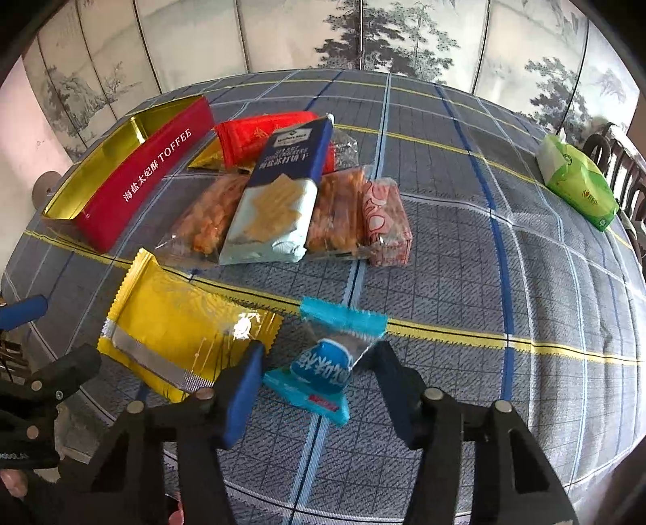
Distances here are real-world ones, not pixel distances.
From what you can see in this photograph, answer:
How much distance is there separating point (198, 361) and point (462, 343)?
0.472ft

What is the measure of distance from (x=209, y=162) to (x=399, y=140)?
199 millimetres

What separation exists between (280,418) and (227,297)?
7.7 cm

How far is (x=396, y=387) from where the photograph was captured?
0.272 feet

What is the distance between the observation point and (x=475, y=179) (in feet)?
0.636

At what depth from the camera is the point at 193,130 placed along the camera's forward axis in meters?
0.239

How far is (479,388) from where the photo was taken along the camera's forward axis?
108mm

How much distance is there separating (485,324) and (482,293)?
0.071 ft

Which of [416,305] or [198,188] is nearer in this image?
[416,305]

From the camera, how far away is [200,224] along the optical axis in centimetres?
15.0

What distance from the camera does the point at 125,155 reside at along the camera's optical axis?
10.90 inches

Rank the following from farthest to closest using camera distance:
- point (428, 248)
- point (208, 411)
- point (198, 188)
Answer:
point (198, 188)
point (428, 248)
point (208, 411)

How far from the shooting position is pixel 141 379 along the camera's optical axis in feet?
0.370

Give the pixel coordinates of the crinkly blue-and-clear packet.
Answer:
(323,372)

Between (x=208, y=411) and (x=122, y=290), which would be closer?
(x=208, y=411)

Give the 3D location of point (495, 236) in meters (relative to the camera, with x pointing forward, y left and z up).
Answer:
(0.157, -0.140, 0.033)

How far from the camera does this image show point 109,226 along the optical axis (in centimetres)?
16.6

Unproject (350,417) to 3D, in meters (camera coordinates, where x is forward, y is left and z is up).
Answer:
(0.109, -0.016, -0.068)
